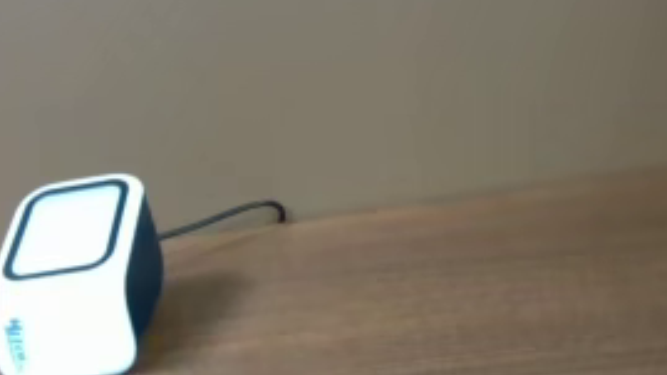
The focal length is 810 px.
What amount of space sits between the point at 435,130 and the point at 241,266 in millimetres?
179

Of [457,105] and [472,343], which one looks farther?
[457,105]

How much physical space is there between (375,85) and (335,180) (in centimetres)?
8.4

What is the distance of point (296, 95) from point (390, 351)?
9.23 inches

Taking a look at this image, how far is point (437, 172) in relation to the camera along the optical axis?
2.076 feet

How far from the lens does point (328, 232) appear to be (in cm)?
62.4

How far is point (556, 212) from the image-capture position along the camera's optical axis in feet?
1.903

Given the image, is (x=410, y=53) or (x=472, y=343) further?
(x=410, y=53)

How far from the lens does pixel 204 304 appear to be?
55.6 centimetres

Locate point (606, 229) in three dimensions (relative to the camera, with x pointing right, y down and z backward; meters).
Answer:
(0.187, 0.029, -0.541)

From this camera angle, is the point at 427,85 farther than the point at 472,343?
Yes

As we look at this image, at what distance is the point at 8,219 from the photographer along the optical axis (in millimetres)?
678

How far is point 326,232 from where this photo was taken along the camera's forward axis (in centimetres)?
62.5

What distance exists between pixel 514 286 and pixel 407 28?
20.9 cm

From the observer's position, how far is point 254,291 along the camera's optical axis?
0.561 metres

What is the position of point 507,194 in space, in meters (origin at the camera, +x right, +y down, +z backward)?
(0.136, 0.006, -0.623)

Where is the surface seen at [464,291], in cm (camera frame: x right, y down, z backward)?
(8.4, 6.6, -50.5)

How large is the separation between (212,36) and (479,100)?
205mm

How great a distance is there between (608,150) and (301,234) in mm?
247

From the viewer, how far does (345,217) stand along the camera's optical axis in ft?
2.124

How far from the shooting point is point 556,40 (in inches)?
23.02
